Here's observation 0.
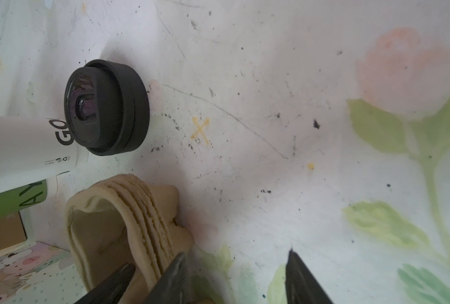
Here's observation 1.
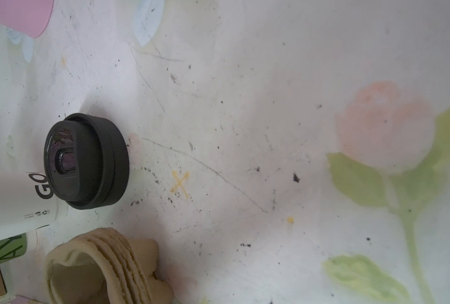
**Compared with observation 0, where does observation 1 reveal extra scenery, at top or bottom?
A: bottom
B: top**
B

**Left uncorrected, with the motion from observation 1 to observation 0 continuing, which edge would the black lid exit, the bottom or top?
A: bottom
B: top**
B

